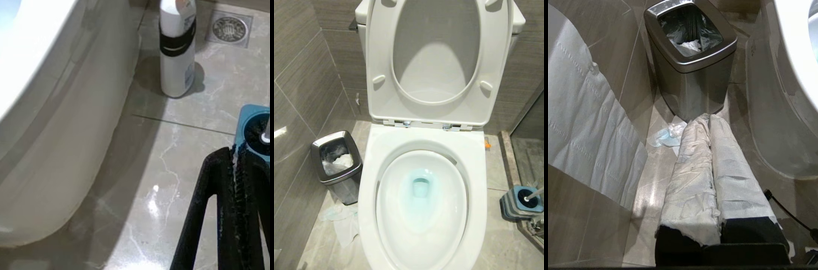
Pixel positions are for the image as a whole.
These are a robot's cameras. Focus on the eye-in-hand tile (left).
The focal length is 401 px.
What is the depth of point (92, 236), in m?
0.725
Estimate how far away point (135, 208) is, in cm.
74.9
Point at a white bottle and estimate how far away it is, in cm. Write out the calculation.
Position in the image: (175, 34)
Edges: (159, 34), (195, 34)
Size in the image = 195 - 159 = 36 px
Actual size ≈ 6.6 cm
Distance from the camera = focal length * actual size / size in the image = 401 * 6.6 / 36 = 73.5 cm
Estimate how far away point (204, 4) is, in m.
0.983
